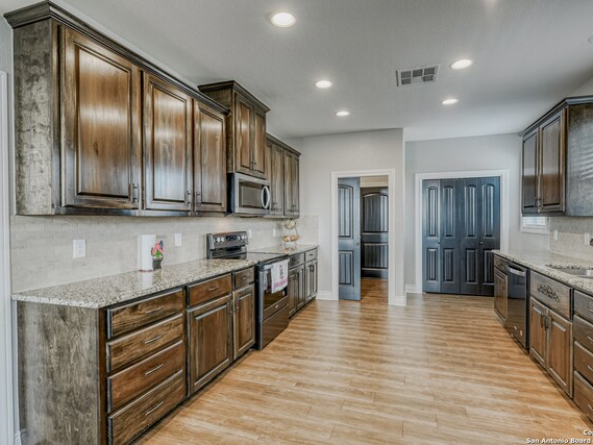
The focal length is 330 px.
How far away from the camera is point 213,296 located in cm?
265

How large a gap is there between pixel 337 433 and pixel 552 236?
3.71 meters

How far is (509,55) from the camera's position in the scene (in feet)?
8.88

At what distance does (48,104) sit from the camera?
1.81m

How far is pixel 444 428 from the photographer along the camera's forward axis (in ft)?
6.85

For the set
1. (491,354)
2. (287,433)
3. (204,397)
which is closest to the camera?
(287,433)

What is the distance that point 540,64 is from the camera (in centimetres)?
287

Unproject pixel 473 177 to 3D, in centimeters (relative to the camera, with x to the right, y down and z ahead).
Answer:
(300, -76, 554)

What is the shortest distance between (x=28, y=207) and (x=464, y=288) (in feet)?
19.5

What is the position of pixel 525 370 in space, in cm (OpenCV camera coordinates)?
(201, 130, 286)

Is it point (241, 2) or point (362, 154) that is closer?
point (241, 2)

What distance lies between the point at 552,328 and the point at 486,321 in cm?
183

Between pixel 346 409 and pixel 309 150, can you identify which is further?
pixel 309 150

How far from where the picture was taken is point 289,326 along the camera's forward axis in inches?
162

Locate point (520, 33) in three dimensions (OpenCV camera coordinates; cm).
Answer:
(164, -138, 239)

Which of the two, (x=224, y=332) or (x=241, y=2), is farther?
(x=224, y=332)

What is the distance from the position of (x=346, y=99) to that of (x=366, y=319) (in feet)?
9.15

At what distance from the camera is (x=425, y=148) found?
579 cm

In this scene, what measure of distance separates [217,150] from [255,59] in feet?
2.88

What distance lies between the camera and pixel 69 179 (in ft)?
6.05

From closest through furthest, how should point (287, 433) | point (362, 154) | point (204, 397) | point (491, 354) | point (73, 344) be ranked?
point (73, 344)
point (287, 433)
point (204, 397)
point (491, 354)
point (362, 154)

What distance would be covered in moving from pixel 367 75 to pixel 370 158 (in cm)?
218

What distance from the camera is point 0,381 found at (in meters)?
1.89
